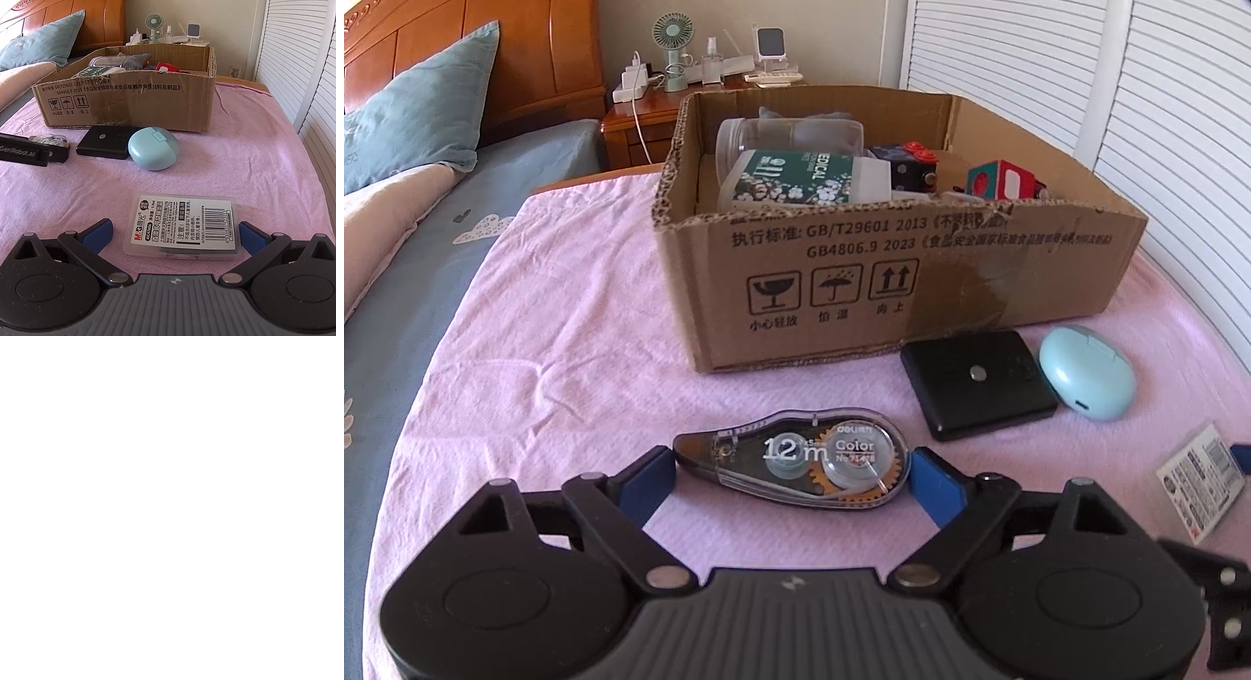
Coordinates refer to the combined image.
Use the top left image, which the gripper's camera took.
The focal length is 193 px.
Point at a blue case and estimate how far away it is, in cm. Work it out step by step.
Location: (154, 149)
Edge pixels: (133, 159), (175, 137)
Size in the image = sqrt((175 - 133)^2 + (159 - 137)^2) = 47 px
True size ≈ 4.9 cm
Distance = focal length * true size / size in the image = 193 * 4.9 / 47 = 20.1 cm
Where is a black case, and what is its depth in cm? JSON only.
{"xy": [104, 142], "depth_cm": 21.0}
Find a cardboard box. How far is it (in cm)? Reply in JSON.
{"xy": [131, 103], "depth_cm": 21.0}
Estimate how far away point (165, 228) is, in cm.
14.3
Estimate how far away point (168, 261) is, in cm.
13.3
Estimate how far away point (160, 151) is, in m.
0.185
